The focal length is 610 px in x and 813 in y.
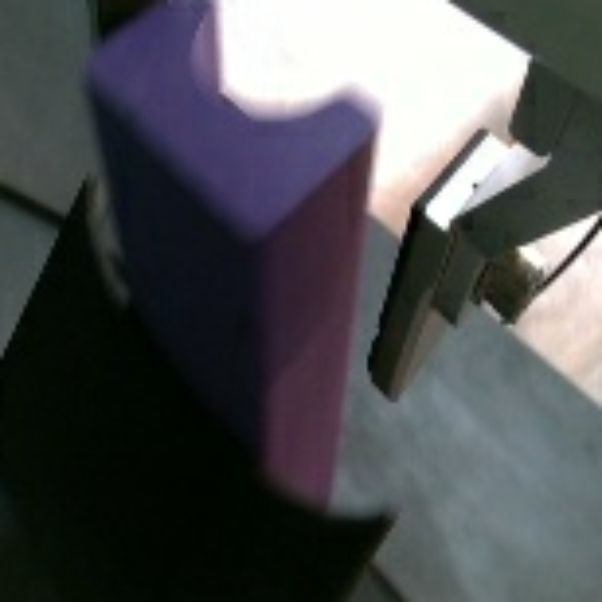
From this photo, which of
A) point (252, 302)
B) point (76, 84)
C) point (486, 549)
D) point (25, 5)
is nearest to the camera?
point (252, 302)

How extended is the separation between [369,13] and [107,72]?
641 mm

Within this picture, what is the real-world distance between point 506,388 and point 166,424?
1.113ft

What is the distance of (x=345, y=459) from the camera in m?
0.39

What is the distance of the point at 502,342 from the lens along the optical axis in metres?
0.47

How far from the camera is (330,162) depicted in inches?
4.56

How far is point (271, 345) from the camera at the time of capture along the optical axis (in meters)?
0.13

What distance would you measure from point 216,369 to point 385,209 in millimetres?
543

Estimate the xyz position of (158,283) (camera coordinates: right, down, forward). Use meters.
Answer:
(-0.034, -0.003, 0.145)

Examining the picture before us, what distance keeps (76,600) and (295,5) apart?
2.223 ft

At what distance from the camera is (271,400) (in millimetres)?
139

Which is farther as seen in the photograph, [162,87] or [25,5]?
[25,5]

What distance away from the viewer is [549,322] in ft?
1.88

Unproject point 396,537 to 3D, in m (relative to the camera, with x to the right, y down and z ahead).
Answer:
(0.055, 0.105, 0.369)

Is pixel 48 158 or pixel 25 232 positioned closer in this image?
pixel 25 232

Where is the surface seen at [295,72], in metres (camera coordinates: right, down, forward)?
(-0.009, -0.203, 0.737)

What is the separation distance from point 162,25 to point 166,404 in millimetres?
72

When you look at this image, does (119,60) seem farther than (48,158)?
No

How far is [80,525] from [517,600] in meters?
0.28

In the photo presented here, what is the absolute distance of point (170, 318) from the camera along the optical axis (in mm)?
149

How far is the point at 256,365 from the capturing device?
0.424 ft

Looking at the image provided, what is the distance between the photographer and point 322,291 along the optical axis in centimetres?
13.4

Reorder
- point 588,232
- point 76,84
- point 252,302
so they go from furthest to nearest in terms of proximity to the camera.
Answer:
point 588,232, point 76,84, point 252,302
